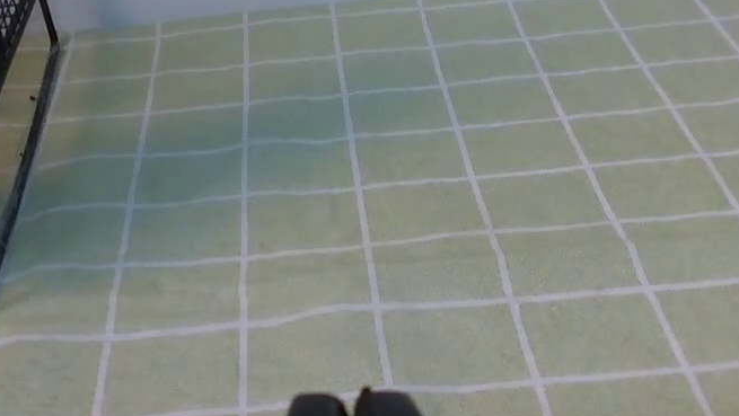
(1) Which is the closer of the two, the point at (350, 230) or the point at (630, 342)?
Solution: the point at (630, 342)
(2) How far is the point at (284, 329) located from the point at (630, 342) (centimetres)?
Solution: about 11.7 cm
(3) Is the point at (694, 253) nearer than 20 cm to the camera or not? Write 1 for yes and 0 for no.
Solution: 0
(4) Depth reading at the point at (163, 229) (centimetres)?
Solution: about 41.3 cm
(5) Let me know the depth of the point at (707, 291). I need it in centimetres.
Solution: about 36.4 cm
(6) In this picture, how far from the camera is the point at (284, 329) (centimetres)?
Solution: about 36.0 cm
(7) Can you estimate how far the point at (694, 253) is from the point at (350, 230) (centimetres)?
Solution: about 12.9 cm
